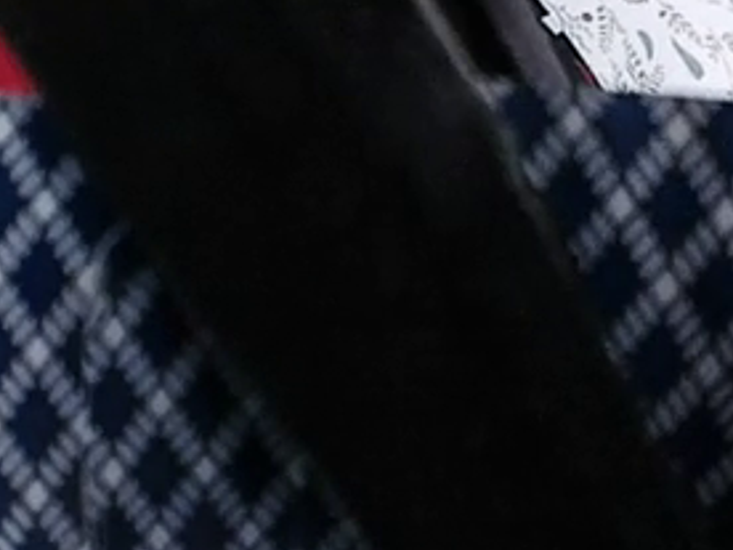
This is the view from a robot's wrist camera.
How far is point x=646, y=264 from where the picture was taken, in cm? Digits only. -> 3.8
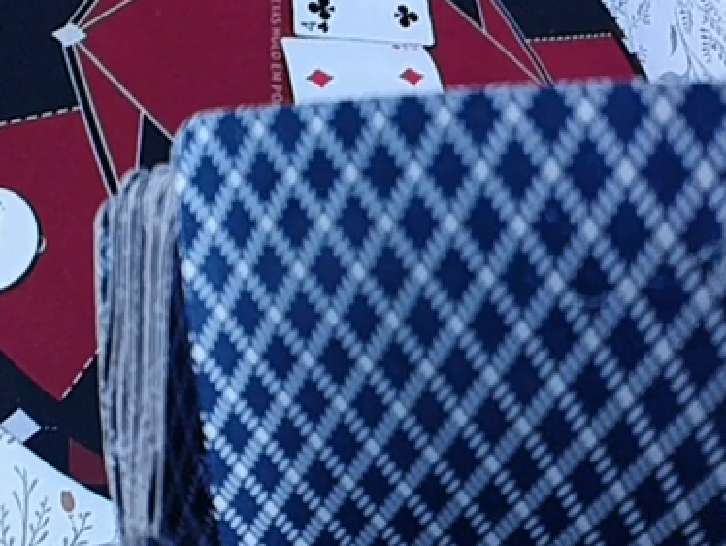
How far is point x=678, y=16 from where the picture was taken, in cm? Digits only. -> 49.0
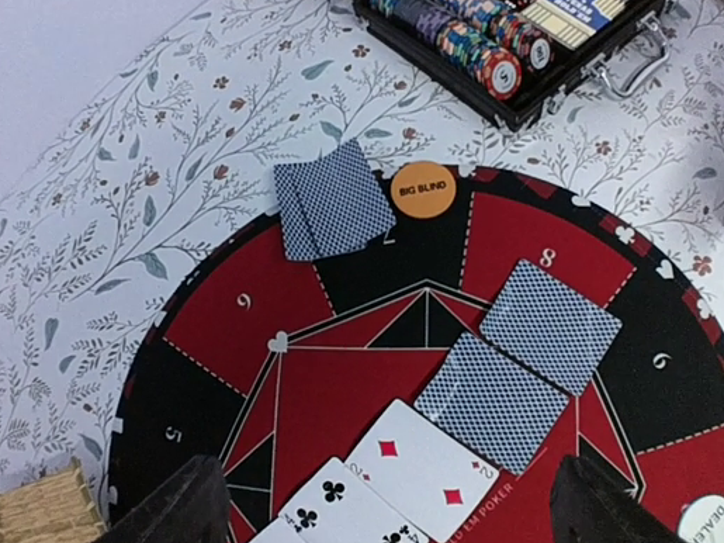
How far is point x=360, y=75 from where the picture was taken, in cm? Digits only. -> 40.7
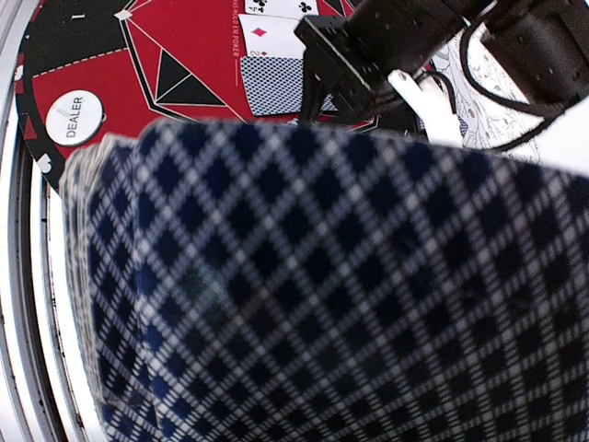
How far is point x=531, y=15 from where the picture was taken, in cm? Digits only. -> 10.4
